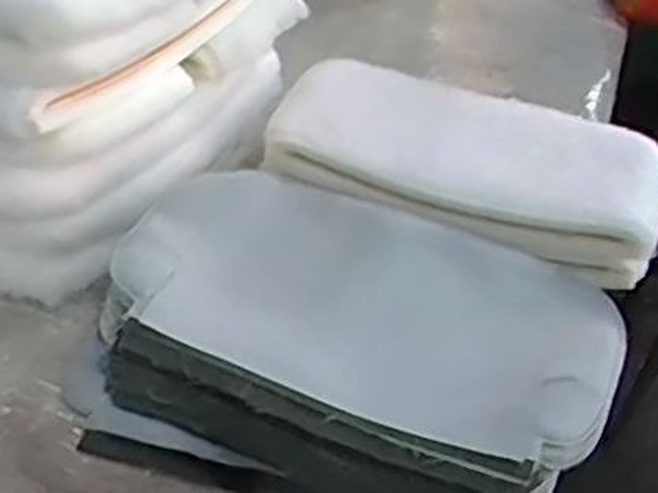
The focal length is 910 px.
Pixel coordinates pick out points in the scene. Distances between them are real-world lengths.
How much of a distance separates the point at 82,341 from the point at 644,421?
1219mm

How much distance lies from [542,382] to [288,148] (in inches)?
16.45

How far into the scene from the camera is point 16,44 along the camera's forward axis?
0.793m

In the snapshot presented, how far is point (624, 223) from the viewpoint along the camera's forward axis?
101.8 centimetres

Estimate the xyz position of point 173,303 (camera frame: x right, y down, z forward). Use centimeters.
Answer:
(-14.0, 5.2, 82.8)

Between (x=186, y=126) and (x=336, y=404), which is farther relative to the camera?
(x=186, y=126)

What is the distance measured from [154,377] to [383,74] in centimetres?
49.7

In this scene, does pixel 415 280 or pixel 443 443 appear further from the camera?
pixel 415 280

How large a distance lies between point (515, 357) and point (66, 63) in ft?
1.547

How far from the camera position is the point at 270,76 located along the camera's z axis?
117.0 centimetres

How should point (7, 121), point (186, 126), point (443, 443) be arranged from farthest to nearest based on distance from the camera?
point (186, 126), point (7, 121), point (443, 443)

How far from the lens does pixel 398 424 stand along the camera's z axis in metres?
0.769

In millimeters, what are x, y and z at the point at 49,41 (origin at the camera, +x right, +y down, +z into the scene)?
(-236, -173, 781)

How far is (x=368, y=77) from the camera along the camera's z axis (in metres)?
1.124

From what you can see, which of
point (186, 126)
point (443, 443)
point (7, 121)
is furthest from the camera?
point (186, 126)

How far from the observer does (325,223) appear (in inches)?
34.69

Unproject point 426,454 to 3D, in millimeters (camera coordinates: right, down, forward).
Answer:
(82, 174, 762)

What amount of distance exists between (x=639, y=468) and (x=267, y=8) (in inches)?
45.74

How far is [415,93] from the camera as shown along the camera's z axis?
3.518 ft

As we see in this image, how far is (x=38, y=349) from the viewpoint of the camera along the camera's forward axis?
0.953 metres

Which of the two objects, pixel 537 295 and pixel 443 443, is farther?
pixel 537 295

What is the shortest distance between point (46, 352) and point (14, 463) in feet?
0.441

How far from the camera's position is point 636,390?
1806mm
